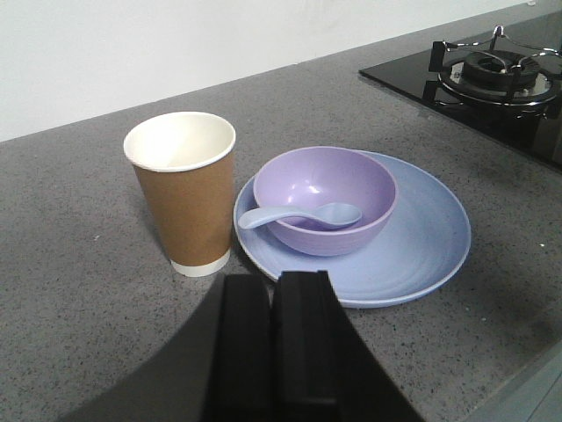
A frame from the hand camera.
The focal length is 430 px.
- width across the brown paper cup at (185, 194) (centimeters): 7.4
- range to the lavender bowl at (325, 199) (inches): 18.6
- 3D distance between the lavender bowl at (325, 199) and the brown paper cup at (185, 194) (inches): 7.3
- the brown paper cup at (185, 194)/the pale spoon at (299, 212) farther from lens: pale spoon
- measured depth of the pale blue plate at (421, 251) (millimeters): 416
